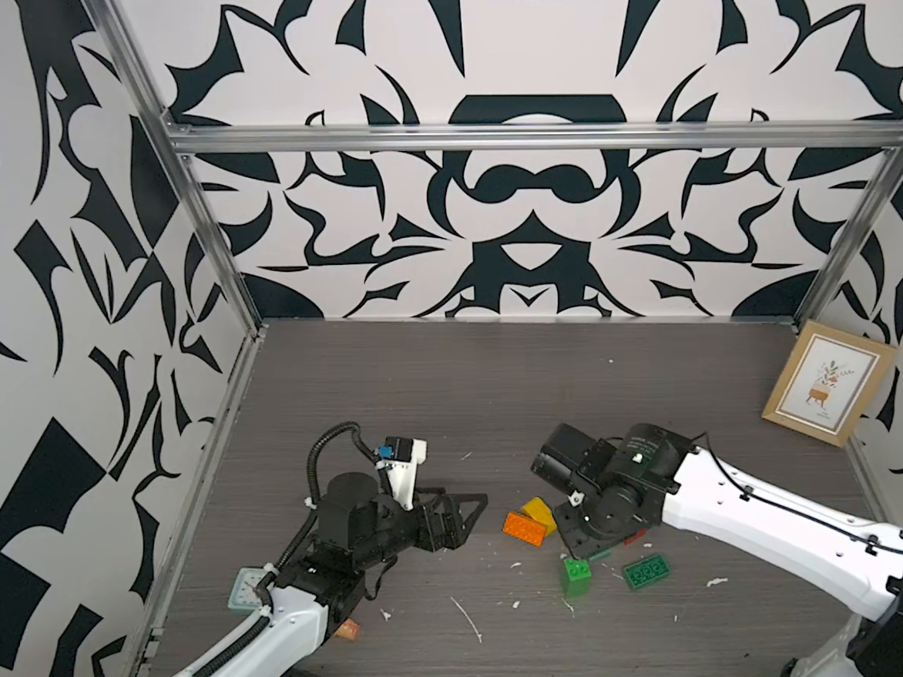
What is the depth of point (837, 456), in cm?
104.1
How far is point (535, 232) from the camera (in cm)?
110.8
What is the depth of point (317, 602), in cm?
59.3
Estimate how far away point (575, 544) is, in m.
0.673
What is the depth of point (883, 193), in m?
1.007
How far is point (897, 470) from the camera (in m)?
1.003
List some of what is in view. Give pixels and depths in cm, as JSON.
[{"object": "wooden picture frame", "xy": [830, 377], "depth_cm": 101.1}, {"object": "small ice cream toy", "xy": [350, 630], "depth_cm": 82.3}]
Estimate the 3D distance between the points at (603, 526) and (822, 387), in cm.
62.1
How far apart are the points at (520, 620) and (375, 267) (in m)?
0.715
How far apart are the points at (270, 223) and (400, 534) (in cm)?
68.2
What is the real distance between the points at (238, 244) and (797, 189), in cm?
104.1
